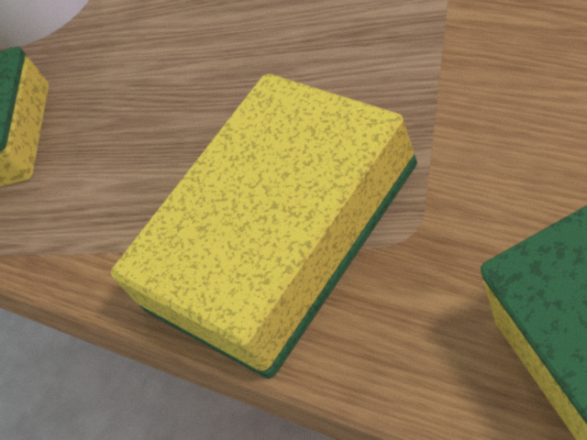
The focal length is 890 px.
Question: Which lies at a shorter distance from the camera: point 311,120 or point 577,270?
Answer: Of the two, point 311,120 and point 577,270, the one nearest the camera is point 577,270.

Question: Pick the farther one: point 94,388 or the sponge near 268,220.
Answer: Of the two, point 94,388 and the sponge near 268,220, the farther is point 94,388.

Question: What depth does the camera see point 271,229 at? A rough figure will do.
Answer: Point 271,229 appears at a camera distance of 13 in.

Question: Quick one: point 568,124 nearer the lens than point 503,302? True or false?
Answer: False.

Question: Point 306,267 — depth? A rough figure will do.
Answer: The depth at point 306,267 is 13 in.

Question: Using depth, how far is point 306,267 from the sponge near 268,220? A rough figure will do.
Answer: Taking depth into account, point 306,267 and the sponge near 268,220 are 1 in apart.

Question: What is the true 3D distance from point 503,302 to point 311,120? A rough figure will do.
Answer: A string stretched from point 503,302 to point 311,120 would measure 5 in.

